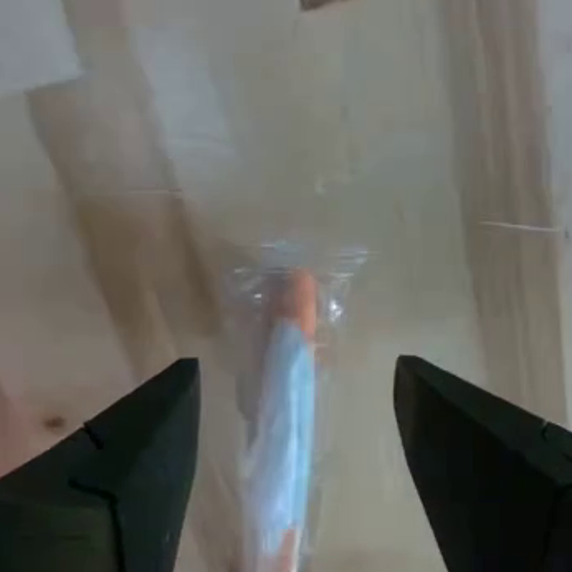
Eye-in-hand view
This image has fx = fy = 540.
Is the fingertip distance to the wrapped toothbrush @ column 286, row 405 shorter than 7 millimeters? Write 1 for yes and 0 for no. 0
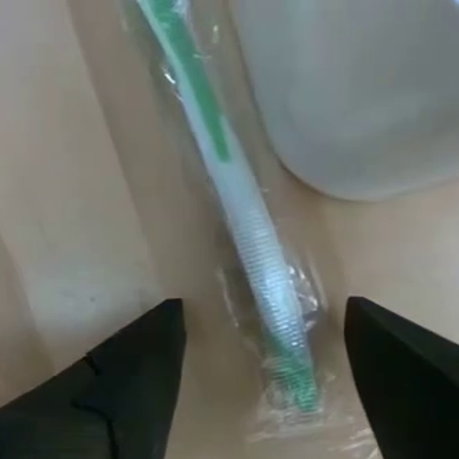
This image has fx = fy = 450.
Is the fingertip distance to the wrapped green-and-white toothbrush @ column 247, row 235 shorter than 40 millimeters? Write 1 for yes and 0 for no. 1
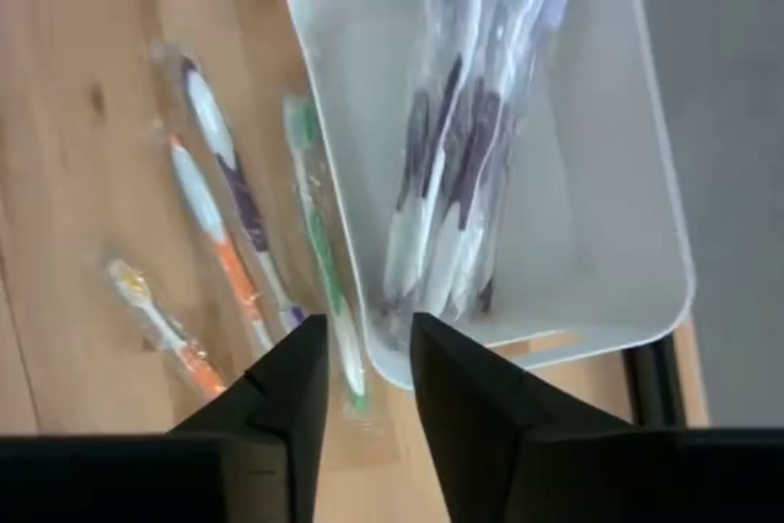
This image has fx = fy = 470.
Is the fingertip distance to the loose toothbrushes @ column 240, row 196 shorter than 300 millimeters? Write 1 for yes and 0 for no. 1
